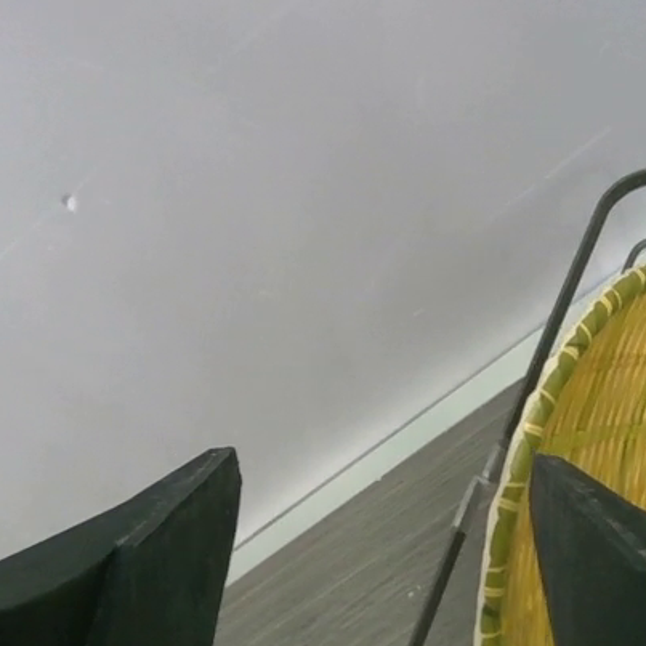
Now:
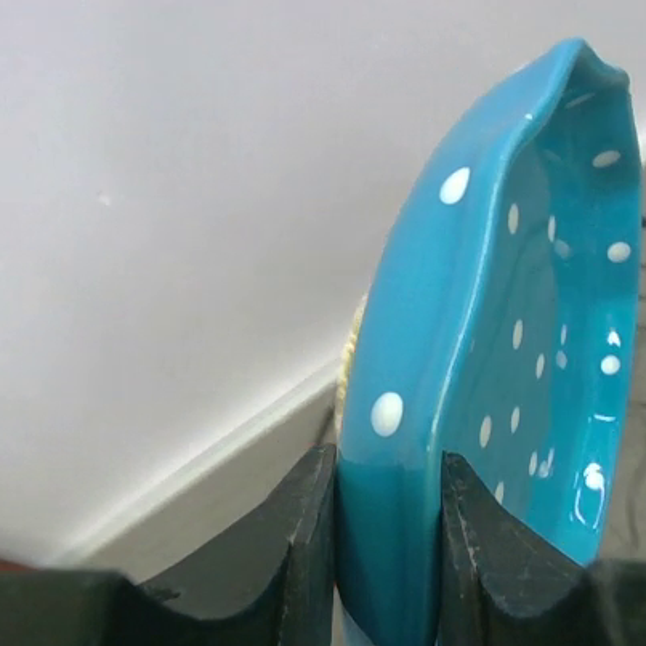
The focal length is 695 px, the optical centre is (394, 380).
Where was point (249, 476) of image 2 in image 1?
[334, 563]
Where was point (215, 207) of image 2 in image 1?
[250, 200]
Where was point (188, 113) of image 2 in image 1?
[181, 47]
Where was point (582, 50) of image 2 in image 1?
moved
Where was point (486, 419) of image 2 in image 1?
moved
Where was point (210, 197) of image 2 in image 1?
[240, 186]
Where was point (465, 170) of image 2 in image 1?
moved
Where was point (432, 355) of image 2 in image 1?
moved
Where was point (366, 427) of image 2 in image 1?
moved
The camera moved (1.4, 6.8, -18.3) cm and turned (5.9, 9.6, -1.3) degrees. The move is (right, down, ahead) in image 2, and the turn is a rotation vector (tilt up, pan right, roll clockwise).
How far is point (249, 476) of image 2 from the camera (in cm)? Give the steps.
Same point in image 1: (334, 563)
Lens distortion: small
Without the rotation = (334, 563) rotated by (-5.9, -9.6, 1.3) degrees = (204, 646)
Shift in y = 646 − 476 = 170 px
Pixels from centre = 646 − 380 = 266 px
Depth = (focal length × move down − pixels from centre × move ahead) / shift = (695 × 6.8 − 266 × (-18.3)) / 170 = (4726 − (-4867.8)) / 170 = 9593.8 / 170 = 56.4 cm
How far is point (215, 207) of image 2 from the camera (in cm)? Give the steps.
Same point in image 1: (250, 200)
Lens distortion: small
Without the rotation = (250, 200) rotated by (-5.9, -9.6, 1.3) degrees = (131, 263)
Shift in x = 131 − 215 = -84 px
Pixels from centre = 131 − 394 = -263 px
Depth = (focal length × move right − pixels from centre × move ahead) / shift = (695 × 1.4 − (-263) × (-18.3)) / (-84) = (973 − 4812.9) / (-84) = -3839.9 / (-84) = 45.7 cm
